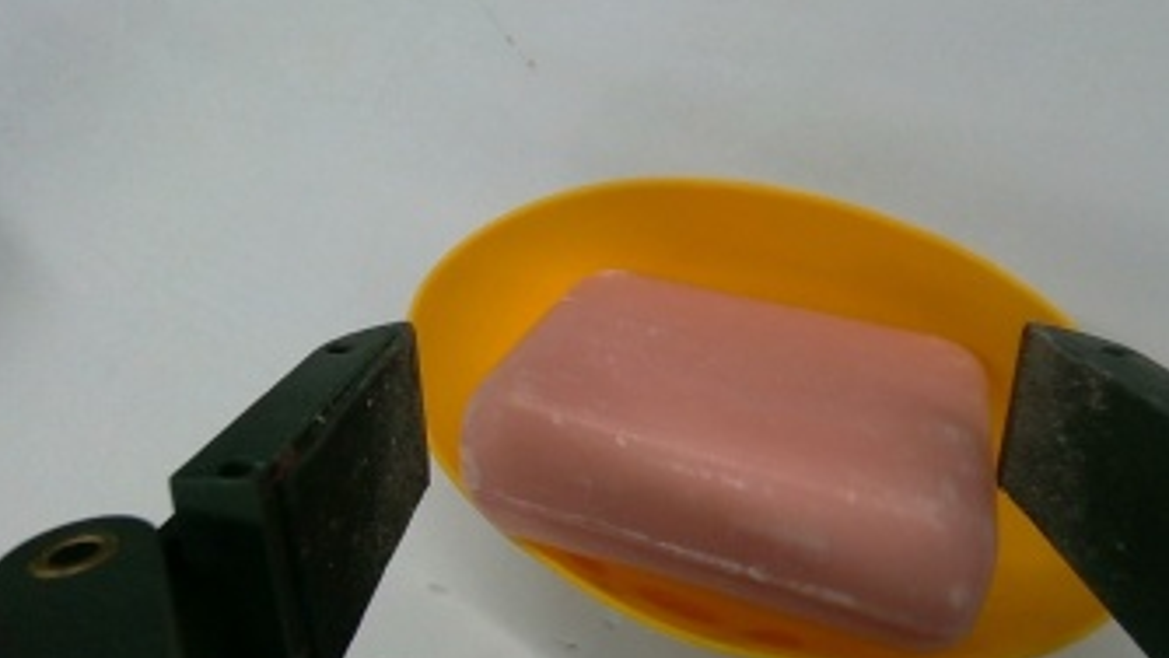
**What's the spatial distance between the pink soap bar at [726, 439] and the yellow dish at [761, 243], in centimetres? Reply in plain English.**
The actual distance between the pink soap bar at [726, 439] and the yellow dish at [761, 243] is close to 5.0 cm.

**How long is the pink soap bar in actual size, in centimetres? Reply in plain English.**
The true length of the pink soap bar, not its pixel size, is 7.2 cm.

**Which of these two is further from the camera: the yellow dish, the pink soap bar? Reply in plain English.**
When the yellow dish and the pink soap bar are compared by camera distance, the farther is the yellow dish.

